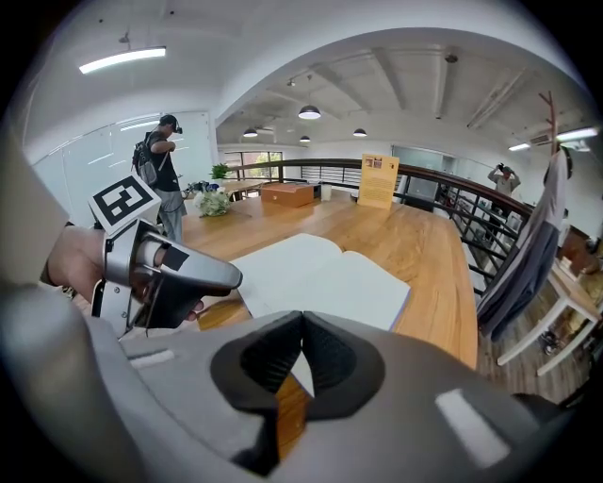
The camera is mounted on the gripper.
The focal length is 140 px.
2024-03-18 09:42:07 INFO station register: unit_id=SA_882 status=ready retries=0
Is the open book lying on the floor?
No, it is lying on the wooden table.
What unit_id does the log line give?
SA_882
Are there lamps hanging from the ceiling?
Yes, there are several.
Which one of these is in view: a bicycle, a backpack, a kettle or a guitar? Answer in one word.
Backpack
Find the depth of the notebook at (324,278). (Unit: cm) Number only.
24
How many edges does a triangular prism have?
Nine edges
